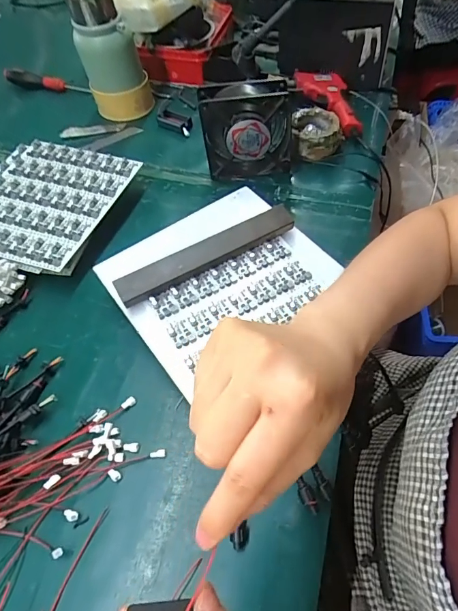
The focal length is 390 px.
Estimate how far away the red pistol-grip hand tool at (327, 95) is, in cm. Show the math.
Edge pixels: (297, 70), (361, 133)
Real size across the line of sight ≈ 15.0 cm
Apparent size = sqrt((361 - 297)^2 + (133 - 70)^2) = 90 px
Depth = focal length * real size / apparent size = 390 * 15.0 / 90 = 65.0 cm
